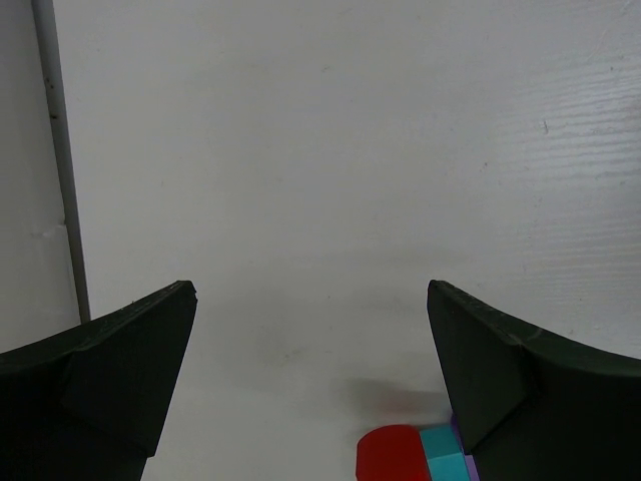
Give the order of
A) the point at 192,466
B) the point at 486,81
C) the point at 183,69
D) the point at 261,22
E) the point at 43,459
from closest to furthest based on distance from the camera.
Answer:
the point at 43,459
the point at 486,81
the point at 261,22
the point at 183,69
the point at 192,466

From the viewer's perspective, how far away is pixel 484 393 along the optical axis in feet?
0.324

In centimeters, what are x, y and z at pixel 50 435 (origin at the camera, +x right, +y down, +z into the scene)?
(-5.1, 3.6, 7.3)

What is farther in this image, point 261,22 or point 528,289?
point 261,22

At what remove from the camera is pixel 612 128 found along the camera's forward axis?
0.194 metres

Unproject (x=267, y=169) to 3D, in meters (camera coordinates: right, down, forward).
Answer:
(-0.038, -0.053, 0.271)

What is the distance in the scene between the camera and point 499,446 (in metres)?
0.090

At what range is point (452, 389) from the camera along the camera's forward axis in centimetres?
12.3

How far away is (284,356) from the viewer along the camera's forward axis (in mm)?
277

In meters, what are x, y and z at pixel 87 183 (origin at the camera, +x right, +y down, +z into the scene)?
(-0.206, -0.054, 0.340)

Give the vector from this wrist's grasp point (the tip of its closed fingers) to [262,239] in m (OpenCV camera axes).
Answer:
(-0.037, -0.021, 0.127)

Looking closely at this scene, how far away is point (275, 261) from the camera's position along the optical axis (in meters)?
0.274

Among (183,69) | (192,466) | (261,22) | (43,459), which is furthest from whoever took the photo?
(192,466)

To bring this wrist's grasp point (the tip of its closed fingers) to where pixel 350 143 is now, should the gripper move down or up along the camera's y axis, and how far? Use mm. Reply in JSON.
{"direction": "up", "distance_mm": 81}

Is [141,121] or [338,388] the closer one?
[338,388]

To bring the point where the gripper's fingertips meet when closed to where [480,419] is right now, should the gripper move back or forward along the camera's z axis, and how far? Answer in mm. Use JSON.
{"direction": "back", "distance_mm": 48}

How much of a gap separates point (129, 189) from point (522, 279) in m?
0.297

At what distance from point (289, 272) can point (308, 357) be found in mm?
60

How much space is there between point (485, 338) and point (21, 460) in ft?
0.325

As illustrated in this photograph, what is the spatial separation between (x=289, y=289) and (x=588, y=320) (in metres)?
0.177

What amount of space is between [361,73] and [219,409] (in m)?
0.263

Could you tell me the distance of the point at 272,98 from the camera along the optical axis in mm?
265

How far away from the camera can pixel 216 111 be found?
0.283 metres

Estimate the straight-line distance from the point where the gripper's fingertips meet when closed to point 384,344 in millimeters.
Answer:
118

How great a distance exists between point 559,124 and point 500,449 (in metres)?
0.178

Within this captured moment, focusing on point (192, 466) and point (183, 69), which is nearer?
point (183, 69)

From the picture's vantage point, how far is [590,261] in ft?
0.664
